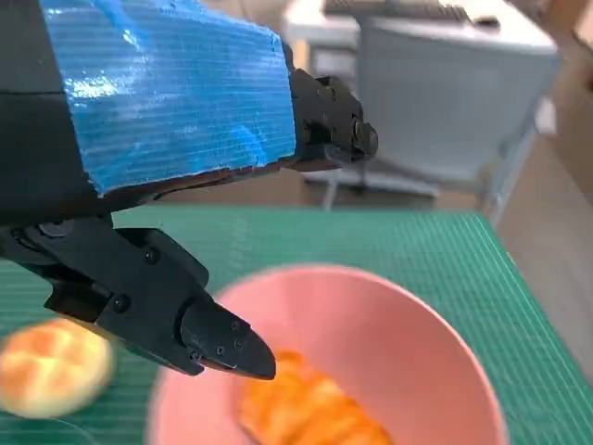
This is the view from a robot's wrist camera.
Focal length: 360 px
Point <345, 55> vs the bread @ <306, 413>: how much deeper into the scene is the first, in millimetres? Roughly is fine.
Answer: around 797 millimetres
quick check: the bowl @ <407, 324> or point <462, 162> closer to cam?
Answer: the bowl @ <407, 324>
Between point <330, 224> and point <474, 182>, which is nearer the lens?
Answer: point <330, 224>
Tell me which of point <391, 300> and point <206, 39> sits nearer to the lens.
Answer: point <206, 39>
